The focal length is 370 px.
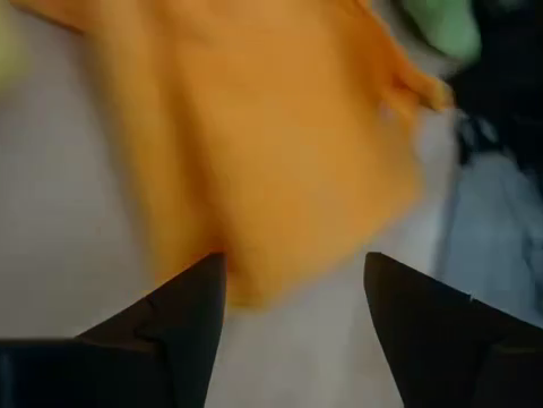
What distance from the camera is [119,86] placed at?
0.118 m

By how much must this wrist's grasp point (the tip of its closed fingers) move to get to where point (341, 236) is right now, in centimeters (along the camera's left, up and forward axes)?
(-2.9, 0.3, 9.1)

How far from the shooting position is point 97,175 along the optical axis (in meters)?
0.116

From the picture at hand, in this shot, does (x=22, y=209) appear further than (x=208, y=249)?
No

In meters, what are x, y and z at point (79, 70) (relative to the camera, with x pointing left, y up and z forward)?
(0.059, 0.041, 0.112)

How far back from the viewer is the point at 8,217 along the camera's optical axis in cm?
9.7

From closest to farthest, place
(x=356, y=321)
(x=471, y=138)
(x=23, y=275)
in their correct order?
(x=23, y=275)
(x=356, y=321)
(x=471, y=138)

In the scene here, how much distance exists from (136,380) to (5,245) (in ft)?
0.241

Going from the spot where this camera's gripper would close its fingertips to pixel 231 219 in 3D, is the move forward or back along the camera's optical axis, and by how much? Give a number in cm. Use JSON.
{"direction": "forward", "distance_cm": 3.7}

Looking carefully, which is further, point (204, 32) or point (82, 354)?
point (204, 32)

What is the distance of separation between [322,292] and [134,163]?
0.128m

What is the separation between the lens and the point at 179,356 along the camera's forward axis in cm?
6.5

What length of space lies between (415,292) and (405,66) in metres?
0.176

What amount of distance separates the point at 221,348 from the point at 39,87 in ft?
0.373

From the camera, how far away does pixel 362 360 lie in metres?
0.236

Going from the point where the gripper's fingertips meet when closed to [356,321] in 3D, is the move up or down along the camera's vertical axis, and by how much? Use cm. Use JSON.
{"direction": "down", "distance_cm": 5.4}

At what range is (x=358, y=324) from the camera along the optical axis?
0.762 ft

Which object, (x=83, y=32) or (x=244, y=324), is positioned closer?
(x=83, y=32)

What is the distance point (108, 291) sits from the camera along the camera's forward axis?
116mm

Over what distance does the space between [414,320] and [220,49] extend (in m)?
0.122

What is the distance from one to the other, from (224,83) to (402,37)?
20.7 cm

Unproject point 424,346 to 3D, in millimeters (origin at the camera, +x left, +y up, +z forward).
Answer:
(-31, -29, 74)

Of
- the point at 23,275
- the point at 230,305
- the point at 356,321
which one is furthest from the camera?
the point at 356,321

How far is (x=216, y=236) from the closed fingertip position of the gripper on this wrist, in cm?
4.6

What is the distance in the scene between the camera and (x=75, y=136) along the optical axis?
11.1 cm

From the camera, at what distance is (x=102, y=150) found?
117mm

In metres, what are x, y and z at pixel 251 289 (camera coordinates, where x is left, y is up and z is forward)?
(0.008, -0.036, 0.155)
